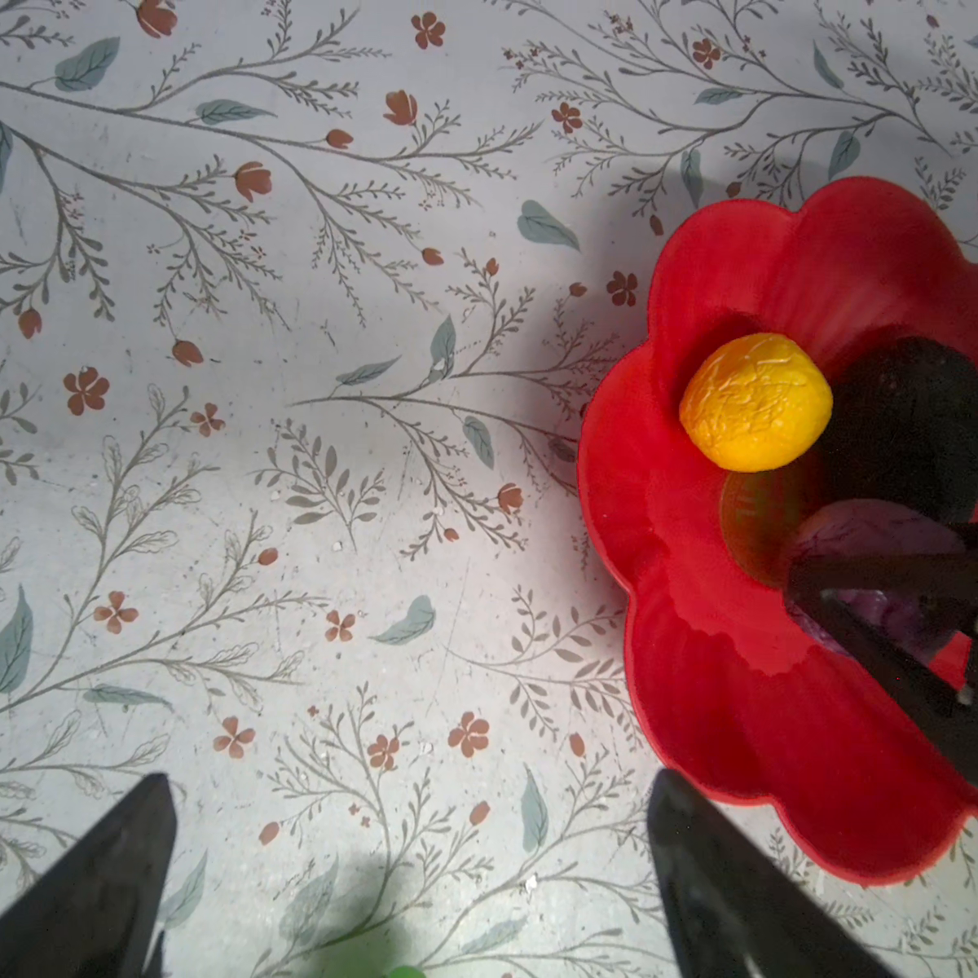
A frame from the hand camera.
> How far do I shift left or right to line up with the fruit bowl at <774, 721>, in millimetres?
Right 158 mm.
> Project the fingertip-to-fruit bowl at <774, 721> vector onto the approach axis: how long is it, in millimetres?
Approx. 105 mm.
